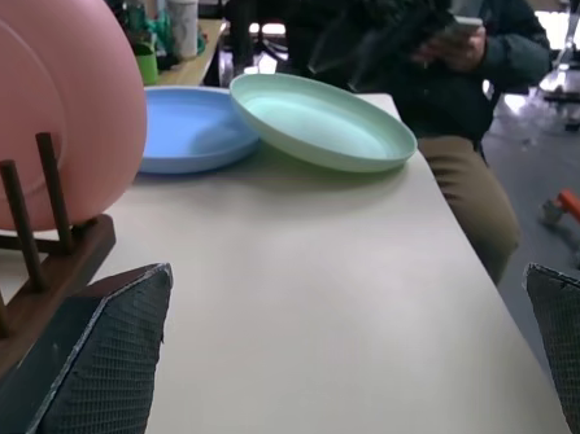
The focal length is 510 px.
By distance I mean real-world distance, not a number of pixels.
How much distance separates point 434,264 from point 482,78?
81.9 cm

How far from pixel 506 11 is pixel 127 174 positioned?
1.001 meters

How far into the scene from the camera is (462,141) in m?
1.039

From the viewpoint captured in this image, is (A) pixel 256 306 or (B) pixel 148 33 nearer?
(A) pixel 256 306

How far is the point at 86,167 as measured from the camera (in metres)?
0.309

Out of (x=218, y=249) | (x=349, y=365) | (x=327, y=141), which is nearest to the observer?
(x=349, y=365)

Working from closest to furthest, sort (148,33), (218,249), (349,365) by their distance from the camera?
(349,365)
(218,249)
(148,33)

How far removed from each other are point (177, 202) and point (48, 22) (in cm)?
18.1

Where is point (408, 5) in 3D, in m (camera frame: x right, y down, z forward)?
(0.090, -0.160, 0.390)

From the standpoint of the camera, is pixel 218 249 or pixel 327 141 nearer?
pixel 218 249

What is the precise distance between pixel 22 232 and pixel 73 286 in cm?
5.0

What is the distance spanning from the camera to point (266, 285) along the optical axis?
33.3cm

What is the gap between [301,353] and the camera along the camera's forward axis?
28.1cm

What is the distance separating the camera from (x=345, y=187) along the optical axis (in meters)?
0.460

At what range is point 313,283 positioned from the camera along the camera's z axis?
0.338 m

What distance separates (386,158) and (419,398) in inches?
10.20

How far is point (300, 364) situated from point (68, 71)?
20.3 centimetres

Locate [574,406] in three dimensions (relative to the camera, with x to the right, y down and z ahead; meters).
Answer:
(0.046, 0.031, 0.081)

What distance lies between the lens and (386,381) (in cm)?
26.5

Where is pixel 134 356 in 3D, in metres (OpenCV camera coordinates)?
(-0.025, 0.023, 0.082)

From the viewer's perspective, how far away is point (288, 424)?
0.240m

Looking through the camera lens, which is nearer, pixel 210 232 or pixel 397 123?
pixel 210 232

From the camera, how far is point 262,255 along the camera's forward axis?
1.188 feet
